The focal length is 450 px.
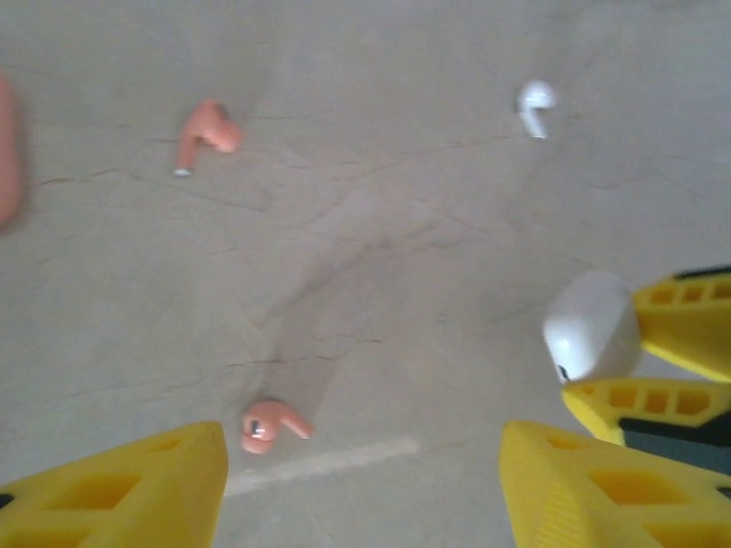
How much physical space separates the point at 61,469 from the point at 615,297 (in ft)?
0.640

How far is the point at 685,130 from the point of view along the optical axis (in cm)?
32.9

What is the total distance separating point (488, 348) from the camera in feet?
0.815

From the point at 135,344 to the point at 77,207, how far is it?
2.26 inches

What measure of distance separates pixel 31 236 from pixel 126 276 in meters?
0.035

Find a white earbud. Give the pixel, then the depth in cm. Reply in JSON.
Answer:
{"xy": [533, 105], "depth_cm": 25.8}

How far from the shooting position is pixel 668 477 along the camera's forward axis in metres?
0.065

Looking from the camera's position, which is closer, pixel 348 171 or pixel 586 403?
pixel 586 403

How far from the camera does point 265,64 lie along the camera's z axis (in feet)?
0.663

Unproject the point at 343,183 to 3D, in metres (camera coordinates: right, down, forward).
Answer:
(-0.008, -0.044, 0.216)

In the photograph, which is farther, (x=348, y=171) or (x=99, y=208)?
(x=348, y=171)

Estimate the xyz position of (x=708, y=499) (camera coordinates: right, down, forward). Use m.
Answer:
(0.047, 0.030, 0.060)

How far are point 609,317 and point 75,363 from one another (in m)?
0.213

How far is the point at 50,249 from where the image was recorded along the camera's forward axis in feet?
0.548

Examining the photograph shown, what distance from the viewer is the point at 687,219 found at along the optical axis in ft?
1.070

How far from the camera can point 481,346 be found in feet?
0.809

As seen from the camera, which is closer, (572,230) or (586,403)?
(586,403)

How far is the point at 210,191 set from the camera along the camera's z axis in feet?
0.627
